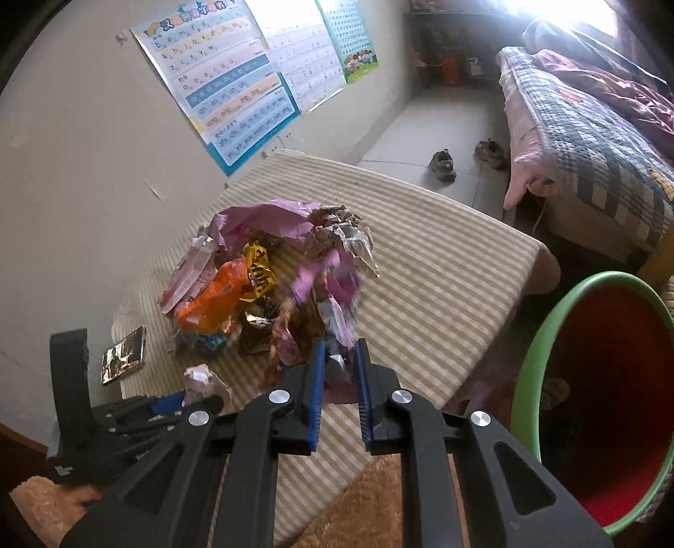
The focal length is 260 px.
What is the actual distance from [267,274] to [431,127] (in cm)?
141.0

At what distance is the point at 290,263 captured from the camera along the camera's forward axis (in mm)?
314

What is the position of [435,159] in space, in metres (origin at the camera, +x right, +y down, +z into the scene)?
(0.412, -0.525, 0.943)

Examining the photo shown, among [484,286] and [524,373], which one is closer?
[524,373]

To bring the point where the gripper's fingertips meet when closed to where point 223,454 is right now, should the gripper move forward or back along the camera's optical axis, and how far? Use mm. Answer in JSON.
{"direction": "back", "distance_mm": 67}

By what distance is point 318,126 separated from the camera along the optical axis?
3.005 ft

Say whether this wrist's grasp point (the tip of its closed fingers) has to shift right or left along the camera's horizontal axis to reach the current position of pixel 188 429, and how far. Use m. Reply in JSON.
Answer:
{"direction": "left", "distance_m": 0.044}

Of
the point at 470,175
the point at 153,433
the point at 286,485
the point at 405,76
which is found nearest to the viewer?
the point at 153,433

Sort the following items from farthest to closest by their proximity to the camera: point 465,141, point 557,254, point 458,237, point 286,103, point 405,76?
point 405,76 > point 465,141 > point 286,103 > point 557,254 > point 458,237

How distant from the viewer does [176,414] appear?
16.0 centimetres

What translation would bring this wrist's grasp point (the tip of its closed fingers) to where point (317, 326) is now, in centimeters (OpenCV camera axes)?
(-1.2, -1.5, 0.6)

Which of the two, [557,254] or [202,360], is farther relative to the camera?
[557,254]

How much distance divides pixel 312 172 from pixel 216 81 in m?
0.500

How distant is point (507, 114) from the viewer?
1.606ft

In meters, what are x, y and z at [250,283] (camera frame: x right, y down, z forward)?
(-0.096, -0.001, 0.277)

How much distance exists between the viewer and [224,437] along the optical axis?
2.47 inches

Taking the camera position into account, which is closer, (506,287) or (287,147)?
(506,287)

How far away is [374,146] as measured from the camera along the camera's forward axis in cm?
125.1

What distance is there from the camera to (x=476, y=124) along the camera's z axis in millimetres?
1125

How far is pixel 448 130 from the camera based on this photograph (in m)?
1.156

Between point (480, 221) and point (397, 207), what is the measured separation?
10.5 centimetres

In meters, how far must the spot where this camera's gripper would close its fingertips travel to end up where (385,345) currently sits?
0.104

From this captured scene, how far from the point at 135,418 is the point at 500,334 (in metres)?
0.350

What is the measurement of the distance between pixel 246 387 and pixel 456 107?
189.8 cm

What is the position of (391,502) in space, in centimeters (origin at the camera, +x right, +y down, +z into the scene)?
(3.3, 13.3, 11.3)

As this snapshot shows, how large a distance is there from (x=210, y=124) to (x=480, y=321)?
0.774 metres

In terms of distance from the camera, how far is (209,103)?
1.733 ft
